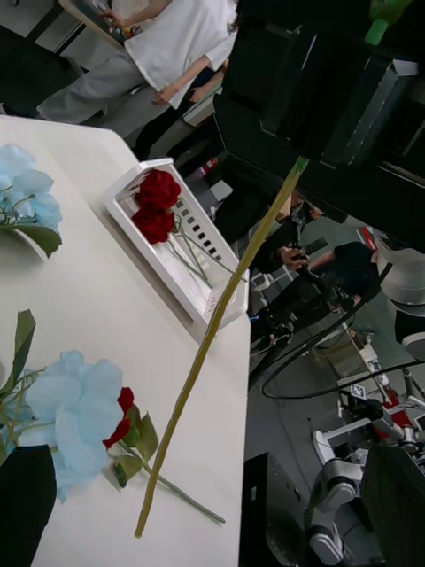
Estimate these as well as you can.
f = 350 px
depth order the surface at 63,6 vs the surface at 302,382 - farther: The surface at 302,382
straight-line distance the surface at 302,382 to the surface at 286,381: 0.6 m
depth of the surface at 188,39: 1.9 m
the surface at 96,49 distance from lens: 3.3 m
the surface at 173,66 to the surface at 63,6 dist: 0.6 m
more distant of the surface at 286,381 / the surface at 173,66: The surface at 286,381
